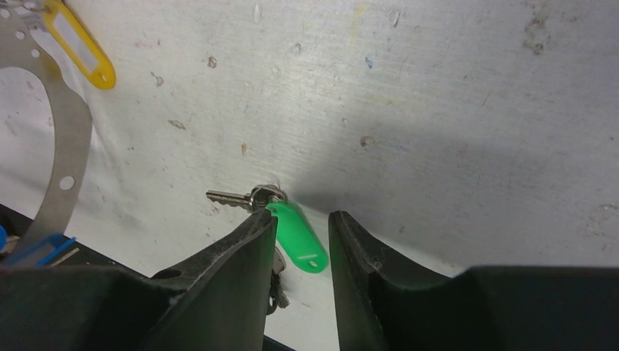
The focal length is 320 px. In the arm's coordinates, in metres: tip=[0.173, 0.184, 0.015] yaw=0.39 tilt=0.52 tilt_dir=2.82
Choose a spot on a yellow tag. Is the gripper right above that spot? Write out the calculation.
Yellow tag: at (65, 28)
Spot straight below the gripper: (310, 200)
Offset right in the image ≈ -0.142 m
Offset up in the image ≈ 0.072 m
Image right, in the arm's axes = (cos(yaw), sin(yaw)) = (cos(0.39), sin(0.39)) = (0.925, 0.380)
Image up, in the arm's axes = (-sin(yaw), cos(yaw)) = (-0.380, 0.925)
Move = offset right · image right + offset up · image up = -0.142 · (0.925, 0.380) + 0.072 · (-0.380, 0.925) = (-0.159, 0.013) m
Target = tip + move = (0.173, 0.184) + (-0.159, 0.013) = (0.014, 0.197) m
Distance to move = √((-0.159)² + 0.013²) = 0.160 m
Lined up (within 0.02 m)? 0.160 ≥ 0.02, so no
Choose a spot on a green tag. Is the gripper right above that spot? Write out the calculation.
Green tag: at (297, 239)
Spot straight below the gripper: (310, 200)
Offset right in the image ≈ -0.005 m
Offset up in the image ≈ -0.024 m
Image right, in the arm's axes = (cos(yaw), sin(yaw)) = (cos(0.39), sin(0.39)) = (0.925, 0.380)
Image up, in the arm's axes = (-sin(yaw), cos(yaw)) = (-0.380, 0.925)
Move = offset right · image right + offset up · image up = -0.005 · (0.925, 0.380) + (-0.024) · (-0.380, 0.925) = (0.004, -0.024) m
Target = tip + move = (0.173, 0.184) + (0.004, -0.024) = (0.177, 0.160) m
Distance to move = √(0.004² + (-0.024)²) = 0.024 m
Lined up (within 0.02 m)? 0.024 ≥ 0.02, so no
